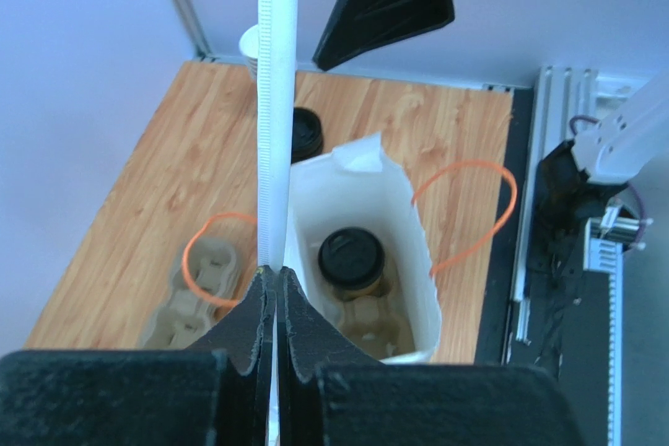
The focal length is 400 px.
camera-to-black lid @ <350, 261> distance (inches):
20.6
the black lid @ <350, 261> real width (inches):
3.3
